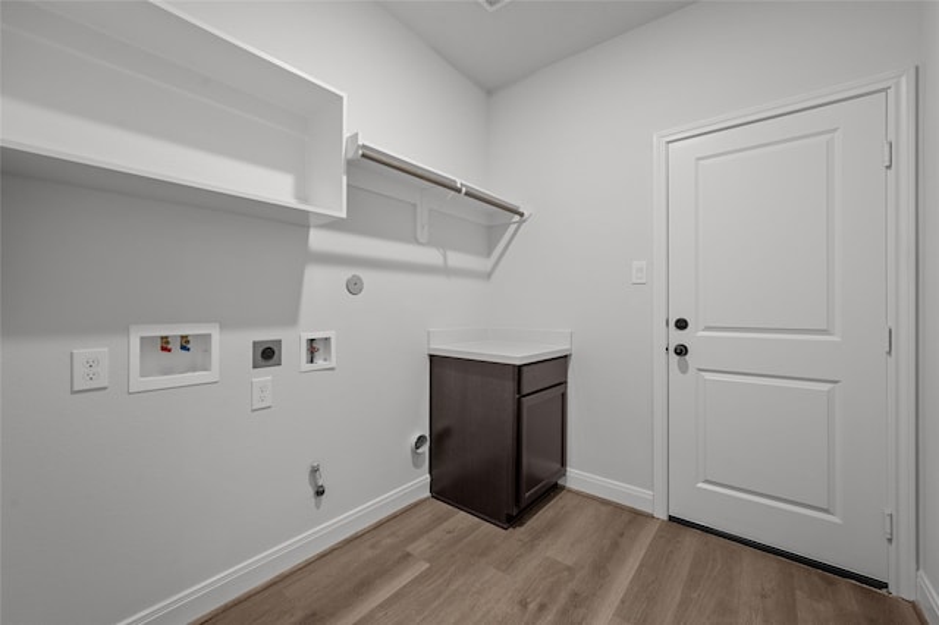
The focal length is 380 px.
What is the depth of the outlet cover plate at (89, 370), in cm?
112.7
